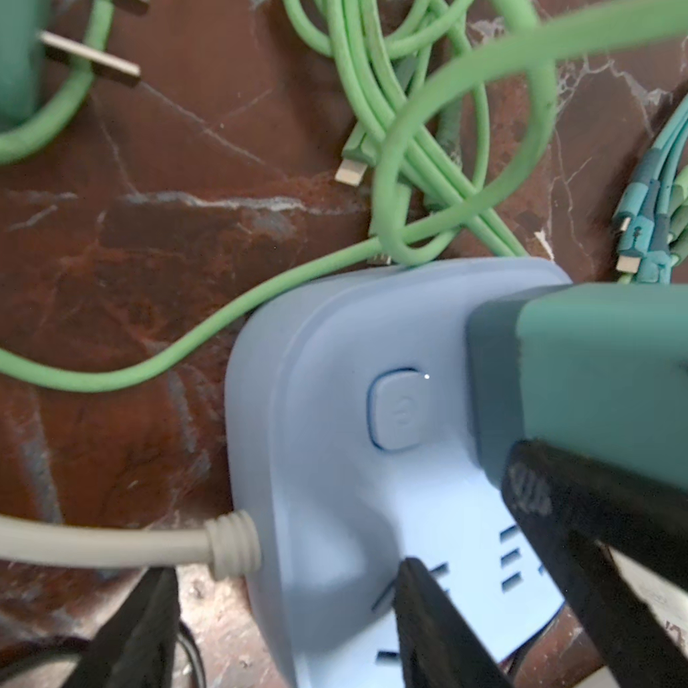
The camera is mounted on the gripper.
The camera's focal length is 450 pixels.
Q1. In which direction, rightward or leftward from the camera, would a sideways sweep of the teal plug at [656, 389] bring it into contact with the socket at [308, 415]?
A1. leftward

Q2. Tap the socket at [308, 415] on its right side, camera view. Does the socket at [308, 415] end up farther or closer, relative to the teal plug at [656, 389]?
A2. farther

